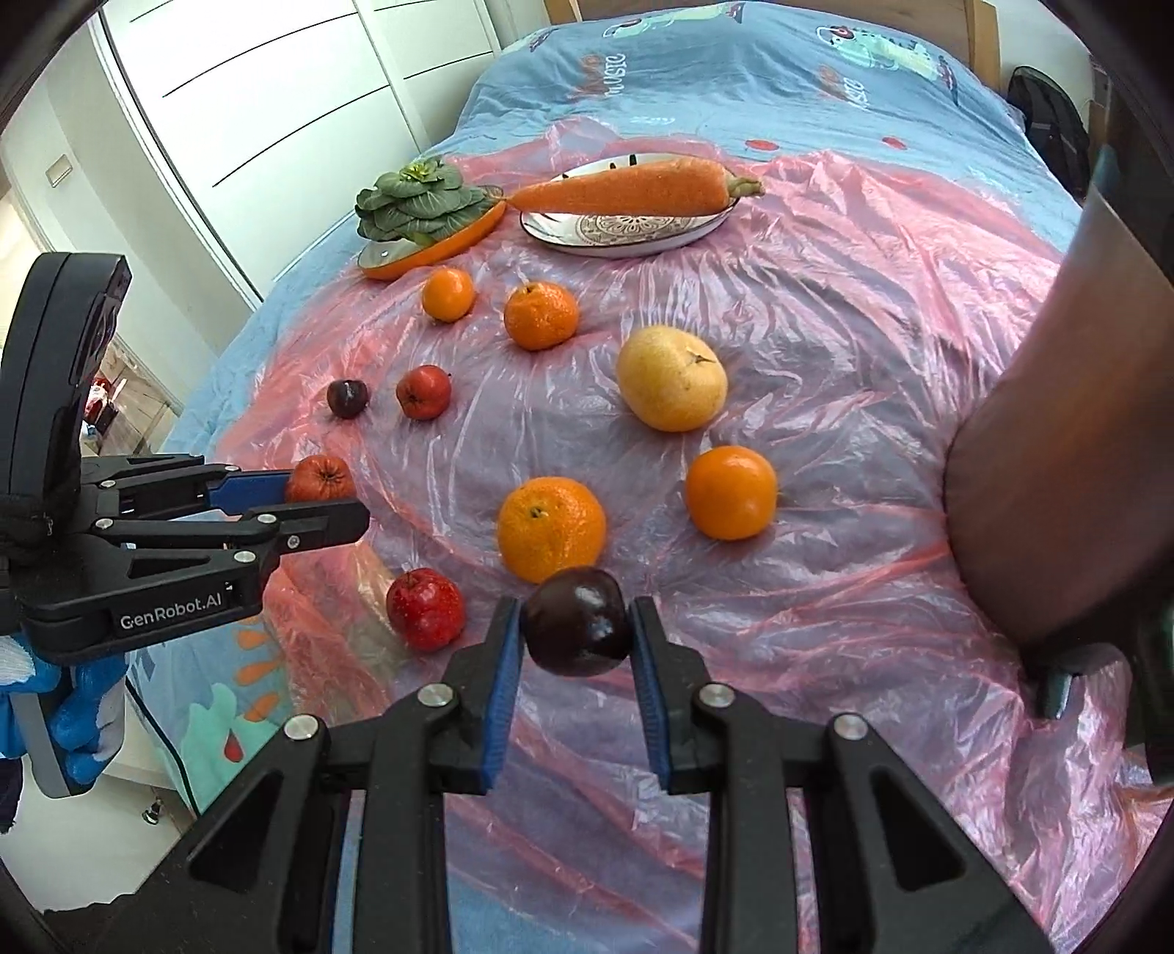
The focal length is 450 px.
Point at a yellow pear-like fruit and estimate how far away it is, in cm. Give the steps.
Pixel: (670, 376)
Edges: (629, 337), (710, 419)
Apparent size = sqrt((710 - 629)^2 + (419 - 337)^2) = 115 px
Real size ≈ 5.2 cm
Distance from the camera = focal length * real size / apparent size = 450 * 5.2 / 115 = 20.3 cm
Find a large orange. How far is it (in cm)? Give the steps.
Pixel: (552, 525)
Edges: (498, 545), (601, 507)
Apparent size = sqrt((601 - 498)^2 + (545 - 507)^2) = 110 px
Real size ≈ 4.4 cm
Distance from the camera = focal length * real size / apparent size = 450 * 4.4 / 110 = 18.0 cm
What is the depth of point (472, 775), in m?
0.063
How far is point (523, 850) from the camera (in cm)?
12.8
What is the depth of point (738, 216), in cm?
29.3
